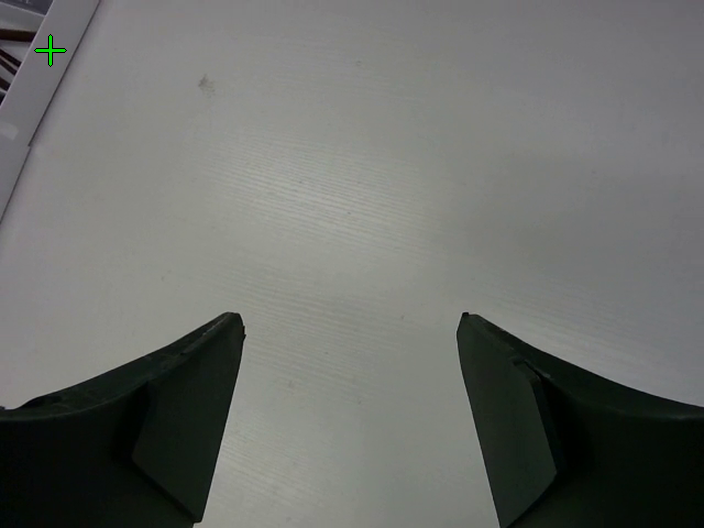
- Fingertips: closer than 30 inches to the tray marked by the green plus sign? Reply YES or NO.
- YES.
